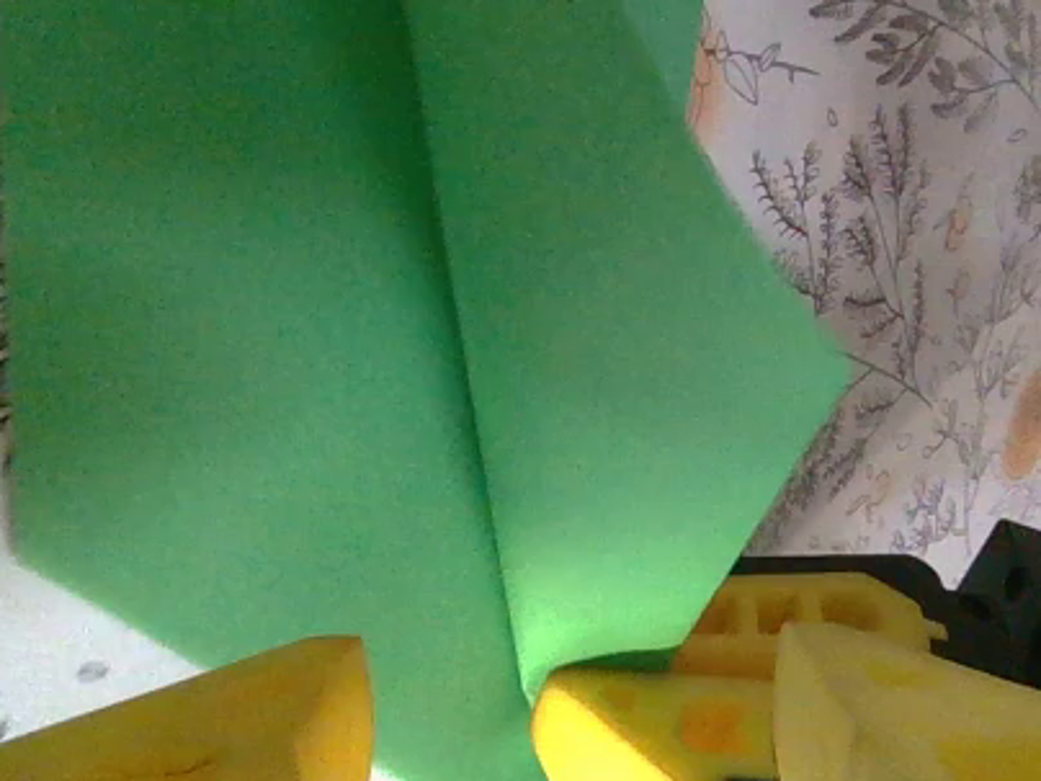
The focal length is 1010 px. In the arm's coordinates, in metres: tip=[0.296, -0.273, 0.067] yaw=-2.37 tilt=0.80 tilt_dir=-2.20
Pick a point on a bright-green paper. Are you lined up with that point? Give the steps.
Bright-green paper: at (410, 349)
Spot straight below the gripper: (299, 503)
Offset right in the image ≈ 0.017 m
Offset up in the image ≈ 0.017 m
Image right, in the arm's axes = (cos(yaw), sin(yaw)) = (cos(-2.37), sin(-2.37)) = (-0.717, -0.697)
Image up, in the arm's axes = (-sin(yaw), cos(yaw)) = (0.697, -0.717)
Move = offset right × image right + offset up × image up = 0.017 × (-0.717, -0.697) + 0.017 × (0.697, -0.717) = (0.000, -0.024) m
Target = tip + move = (0.296, -0.273) + (0.000, -0.024) = (0.296, -0.297) m
Length of the move = √(0.000² + (-0.024)²) = 0.024 m
Lined up (within 0.02 m)? 0.024 ≥ 0.02, so no
